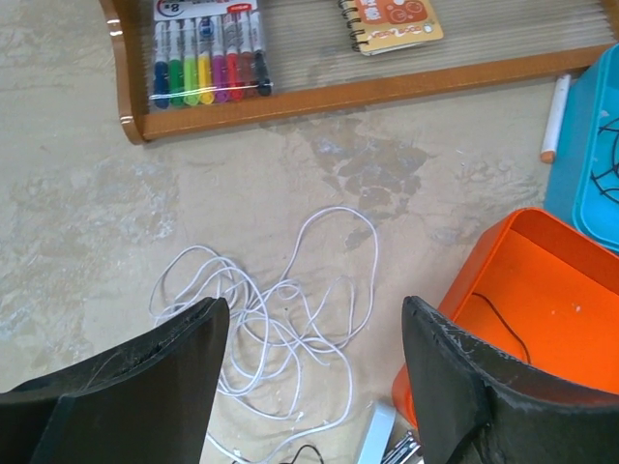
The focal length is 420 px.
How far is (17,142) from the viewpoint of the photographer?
1.283 feet

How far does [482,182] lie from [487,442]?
13.26 inches

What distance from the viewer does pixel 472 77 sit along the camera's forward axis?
36.9cm

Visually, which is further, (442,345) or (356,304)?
(356,304)

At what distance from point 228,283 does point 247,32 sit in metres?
0.224

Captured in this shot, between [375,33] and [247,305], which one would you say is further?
[375,33]

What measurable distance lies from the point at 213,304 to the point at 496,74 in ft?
1.161

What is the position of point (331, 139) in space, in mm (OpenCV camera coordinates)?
(21, -85, 383)

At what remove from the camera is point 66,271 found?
1.178ft

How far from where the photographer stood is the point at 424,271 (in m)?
0.350

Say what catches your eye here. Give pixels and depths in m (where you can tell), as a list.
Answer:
- notebook (393, 19): 0.380 m
- orange tray (587, 329): 0.330 m
- white cables (253, 309)
- blue tray (576, 145): 0.336 m

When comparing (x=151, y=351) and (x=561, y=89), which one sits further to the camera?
(x=561, y=89)

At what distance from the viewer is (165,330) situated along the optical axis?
10.8 centimetres

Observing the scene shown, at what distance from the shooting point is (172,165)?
381 millimetres

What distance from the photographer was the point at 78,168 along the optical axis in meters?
0.383

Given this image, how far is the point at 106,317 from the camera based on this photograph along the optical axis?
348 mm

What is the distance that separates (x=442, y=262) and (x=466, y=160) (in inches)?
3.91

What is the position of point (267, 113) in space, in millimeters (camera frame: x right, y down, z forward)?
(-36, -103, 364)
